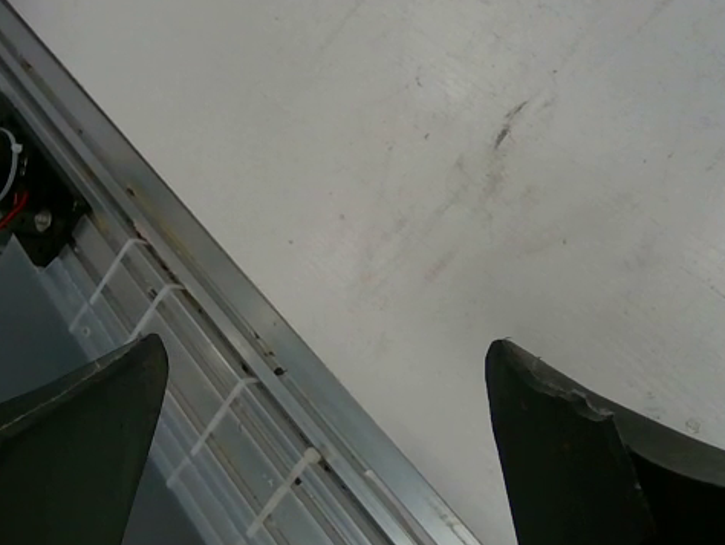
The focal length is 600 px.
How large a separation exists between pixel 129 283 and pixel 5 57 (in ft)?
1.044

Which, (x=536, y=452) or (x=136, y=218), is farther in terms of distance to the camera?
(x=136, y=218)

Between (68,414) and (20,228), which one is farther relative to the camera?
(20,228)

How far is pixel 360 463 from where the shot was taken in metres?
0.326

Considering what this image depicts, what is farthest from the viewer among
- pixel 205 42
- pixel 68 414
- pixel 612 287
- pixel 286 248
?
pixel 205 42

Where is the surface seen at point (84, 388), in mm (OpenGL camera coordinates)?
(-49, -20, -104)

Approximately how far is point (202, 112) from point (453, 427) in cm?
27.5

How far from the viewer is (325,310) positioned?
13.69 inches

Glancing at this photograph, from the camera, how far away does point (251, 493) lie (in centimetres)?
35.7

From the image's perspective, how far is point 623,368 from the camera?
267 mm

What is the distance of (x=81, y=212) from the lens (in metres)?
0.472

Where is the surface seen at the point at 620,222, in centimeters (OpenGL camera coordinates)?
(11.8, 2.3, -27.7)

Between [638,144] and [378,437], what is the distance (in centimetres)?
19.4

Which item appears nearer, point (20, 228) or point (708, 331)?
point (708, 331)

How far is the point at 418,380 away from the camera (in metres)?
0.313

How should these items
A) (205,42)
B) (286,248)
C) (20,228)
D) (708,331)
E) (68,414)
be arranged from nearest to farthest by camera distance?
(68,414) → (708,331) → (286,248) → (205,42) → (20,228)

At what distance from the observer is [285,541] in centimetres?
34.4

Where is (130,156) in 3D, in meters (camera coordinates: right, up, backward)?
(-0.179, 0.089, -0.460)

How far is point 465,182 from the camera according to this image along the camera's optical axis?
1.041 feet

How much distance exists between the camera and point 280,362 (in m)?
0.363

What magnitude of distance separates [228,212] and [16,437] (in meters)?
0.321

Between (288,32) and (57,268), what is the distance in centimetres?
26.6

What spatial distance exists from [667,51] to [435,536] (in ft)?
0.846
